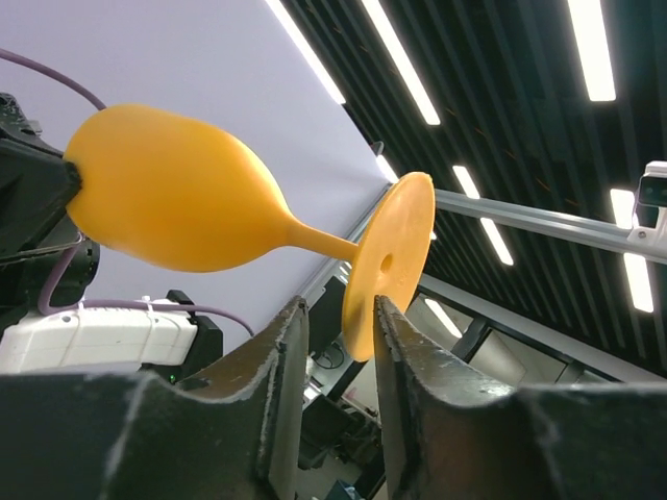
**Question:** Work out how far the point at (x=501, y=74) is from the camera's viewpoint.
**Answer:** Around 80.9in

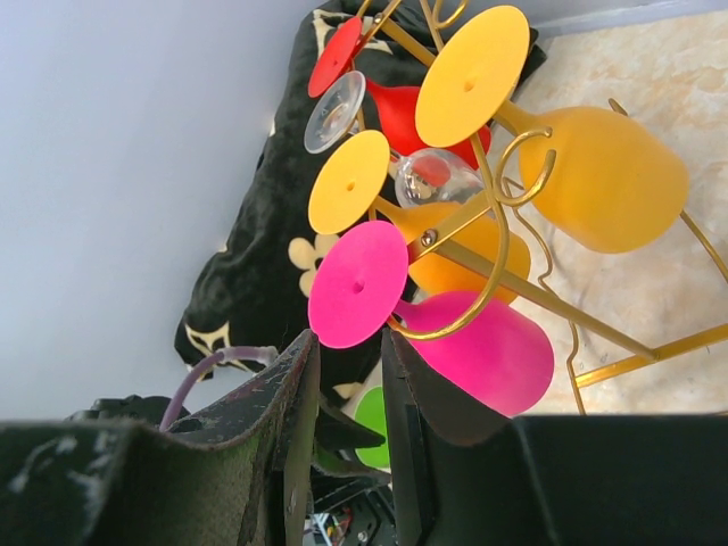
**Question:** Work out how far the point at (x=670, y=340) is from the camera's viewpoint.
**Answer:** Around 16.5in

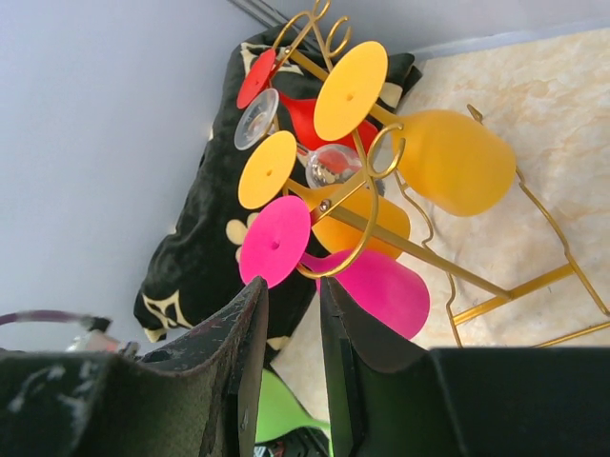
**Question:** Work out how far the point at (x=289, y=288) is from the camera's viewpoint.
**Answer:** Around 29.0in

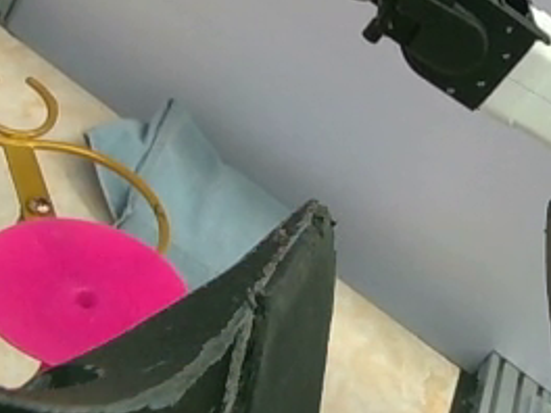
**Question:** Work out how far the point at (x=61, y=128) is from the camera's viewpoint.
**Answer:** Around 35.8in

